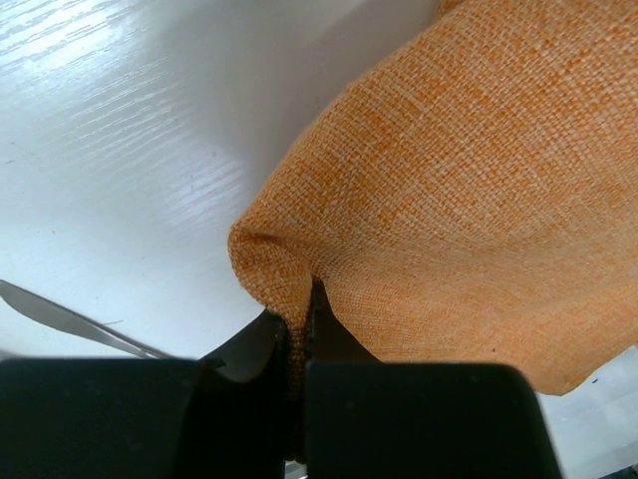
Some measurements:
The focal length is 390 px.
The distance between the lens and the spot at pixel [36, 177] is 5.7in.
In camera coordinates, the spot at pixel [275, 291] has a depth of 4.6in.
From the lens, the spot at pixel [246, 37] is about 5.1in away.
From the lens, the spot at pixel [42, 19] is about 4.5in away.
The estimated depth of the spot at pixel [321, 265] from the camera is 5.7in.
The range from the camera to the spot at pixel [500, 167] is 5.1in.
